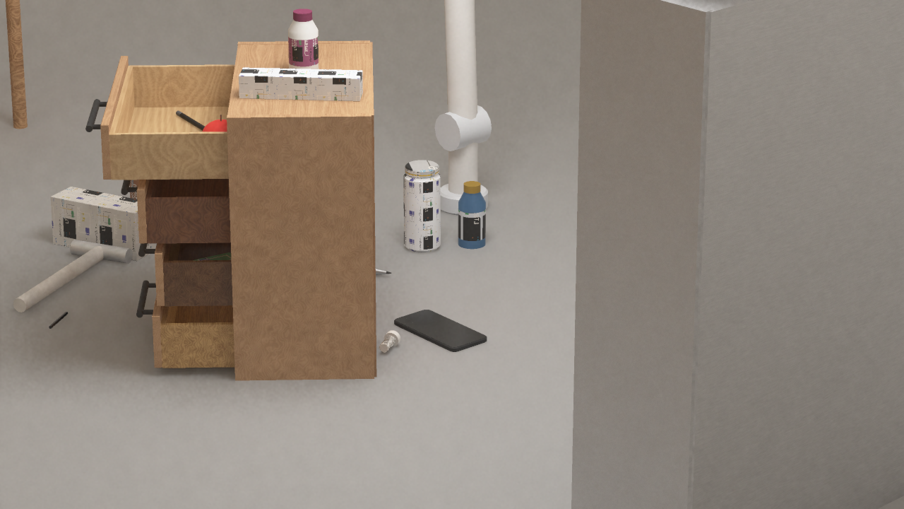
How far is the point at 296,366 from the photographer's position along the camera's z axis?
4024 mm

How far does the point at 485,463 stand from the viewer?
3755mm

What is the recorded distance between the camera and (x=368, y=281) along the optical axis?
13.045ft

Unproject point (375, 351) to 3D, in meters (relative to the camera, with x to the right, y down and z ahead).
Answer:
(-0.119, 0.151, 4.027)

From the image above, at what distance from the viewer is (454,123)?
4658mm

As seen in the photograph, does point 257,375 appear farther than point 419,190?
No

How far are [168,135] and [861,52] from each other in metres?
1.127

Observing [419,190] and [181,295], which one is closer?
[181,295]

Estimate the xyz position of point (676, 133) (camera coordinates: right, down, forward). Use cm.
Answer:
(27.4, -14.7, 315.8)

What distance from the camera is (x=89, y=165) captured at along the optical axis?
497.7cm

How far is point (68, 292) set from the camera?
4370 mm

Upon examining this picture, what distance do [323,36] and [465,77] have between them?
120.3cm

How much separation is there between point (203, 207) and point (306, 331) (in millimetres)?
253

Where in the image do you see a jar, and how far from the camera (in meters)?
(421,206), 4.506 meters

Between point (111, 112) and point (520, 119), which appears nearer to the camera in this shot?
point (111, 112)

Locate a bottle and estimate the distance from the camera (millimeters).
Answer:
[303, 41], 4051 millimeters

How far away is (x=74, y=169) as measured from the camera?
4954 mm

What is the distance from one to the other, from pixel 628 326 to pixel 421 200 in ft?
4.078

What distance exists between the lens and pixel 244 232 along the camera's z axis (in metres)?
3.940
